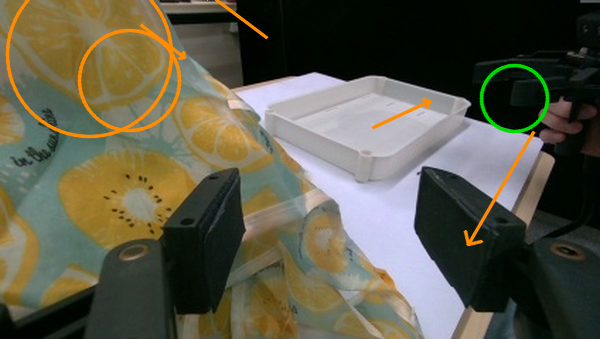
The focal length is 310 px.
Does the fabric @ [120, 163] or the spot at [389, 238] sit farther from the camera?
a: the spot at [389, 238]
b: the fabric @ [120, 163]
a: the spot at [389, 238]
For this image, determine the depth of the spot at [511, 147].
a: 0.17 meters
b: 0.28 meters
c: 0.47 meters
c: 0.47 meters
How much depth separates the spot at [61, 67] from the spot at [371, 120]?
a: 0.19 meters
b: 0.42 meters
b: 0.42 meters
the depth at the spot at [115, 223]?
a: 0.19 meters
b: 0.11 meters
b: 0.11 meters
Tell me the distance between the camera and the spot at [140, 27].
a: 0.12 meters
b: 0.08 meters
a: 0.12 meters
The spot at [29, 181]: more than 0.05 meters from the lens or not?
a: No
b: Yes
b: Yes
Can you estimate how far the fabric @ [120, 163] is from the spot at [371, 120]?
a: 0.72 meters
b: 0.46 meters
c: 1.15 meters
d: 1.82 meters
b: 0.46 meters
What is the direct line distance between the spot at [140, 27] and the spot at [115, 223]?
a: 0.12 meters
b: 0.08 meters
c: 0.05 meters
b: 0.08 meters
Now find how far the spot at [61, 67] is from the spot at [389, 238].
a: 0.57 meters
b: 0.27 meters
b: 0.27 meters
